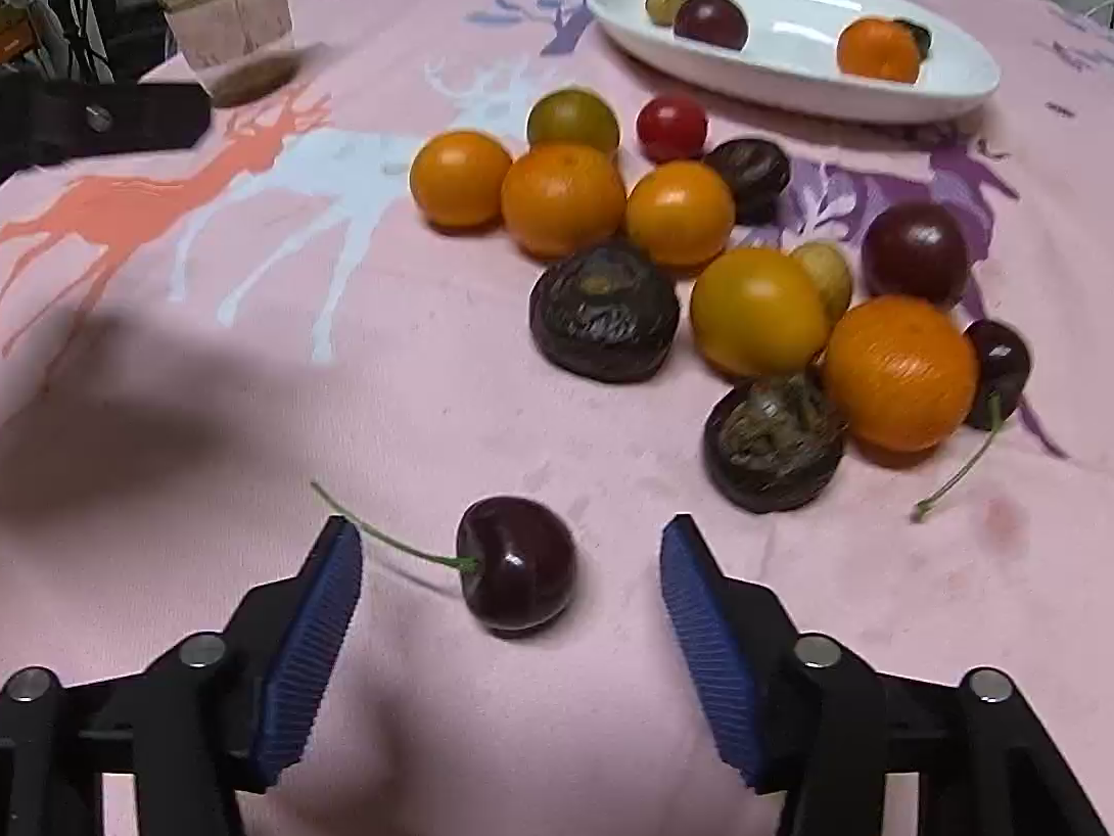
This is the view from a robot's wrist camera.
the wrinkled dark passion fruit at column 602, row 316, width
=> approximately 0.042 m
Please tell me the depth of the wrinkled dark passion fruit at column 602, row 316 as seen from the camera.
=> approximately 0.169 m
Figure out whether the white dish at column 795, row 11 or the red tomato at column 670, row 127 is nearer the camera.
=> the red tomato
